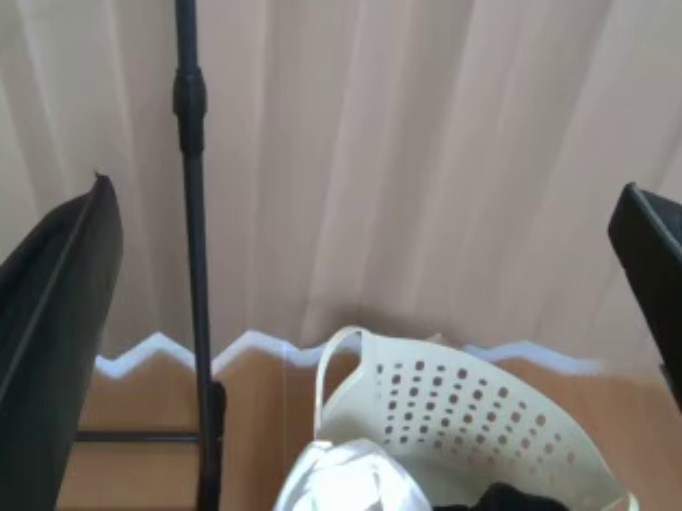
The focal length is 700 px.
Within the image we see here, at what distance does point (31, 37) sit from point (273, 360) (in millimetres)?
826

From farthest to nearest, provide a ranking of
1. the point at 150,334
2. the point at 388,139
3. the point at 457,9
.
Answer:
the point at 150,334 → the point at 388,139 → the point at 457,9

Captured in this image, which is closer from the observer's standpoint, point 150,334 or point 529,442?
point 529,442

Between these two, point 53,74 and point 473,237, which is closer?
point 53,74

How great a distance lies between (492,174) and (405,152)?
0.483ft

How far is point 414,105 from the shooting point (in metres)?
1.06

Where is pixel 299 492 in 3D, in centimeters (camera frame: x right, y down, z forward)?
(-5.5, 32.0, 96.1)

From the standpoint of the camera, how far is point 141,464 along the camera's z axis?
1299 millimetres

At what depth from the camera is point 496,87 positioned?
1027 mm

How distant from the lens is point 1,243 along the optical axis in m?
1.19

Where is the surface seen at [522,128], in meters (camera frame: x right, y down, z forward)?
(0.277, -0.193, 1.085)

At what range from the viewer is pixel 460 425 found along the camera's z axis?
1.25 metres

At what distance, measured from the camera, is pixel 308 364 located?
4.918 feet

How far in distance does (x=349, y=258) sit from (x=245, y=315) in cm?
26.5

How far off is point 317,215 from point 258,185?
110 mm

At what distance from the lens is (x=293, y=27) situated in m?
0.96

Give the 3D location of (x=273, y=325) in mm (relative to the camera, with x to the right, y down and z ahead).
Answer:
(-134, 142, 1440)

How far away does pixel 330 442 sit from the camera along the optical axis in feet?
3.21

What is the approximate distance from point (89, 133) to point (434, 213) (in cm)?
56.3

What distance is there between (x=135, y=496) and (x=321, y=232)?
22.64 inches

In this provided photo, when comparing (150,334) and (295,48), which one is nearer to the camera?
(295,48)

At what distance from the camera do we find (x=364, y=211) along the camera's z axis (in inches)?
47.85

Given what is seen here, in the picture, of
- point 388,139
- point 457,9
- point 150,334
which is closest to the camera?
point 457,9
